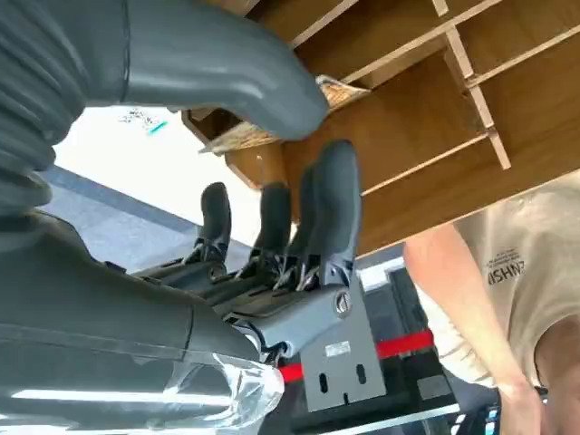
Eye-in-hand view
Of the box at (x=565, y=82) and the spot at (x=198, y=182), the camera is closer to the box at (x=565, y=82).
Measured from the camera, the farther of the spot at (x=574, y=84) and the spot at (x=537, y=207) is the spot at (x=537, y=207).
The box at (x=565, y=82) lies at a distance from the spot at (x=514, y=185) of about 52 mm.
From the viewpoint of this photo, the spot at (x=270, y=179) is 195 mm away.
